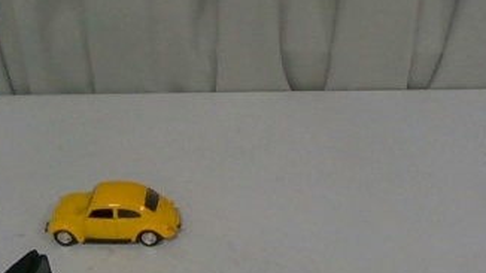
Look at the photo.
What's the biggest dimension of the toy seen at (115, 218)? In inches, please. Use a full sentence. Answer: The true length of the toy seen at (115, 218), not its pixel size, is 3.9 inches.
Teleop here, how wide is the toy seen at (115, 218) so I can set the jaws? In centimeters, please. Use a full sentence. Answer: The breadth of the toy seen at (115, 218) is about 4.6 centimeters.
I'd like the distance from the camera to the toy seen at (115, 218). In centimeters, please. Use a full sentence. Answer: The depth of the toy seen at (115, 218) is 45.3 centimeters.
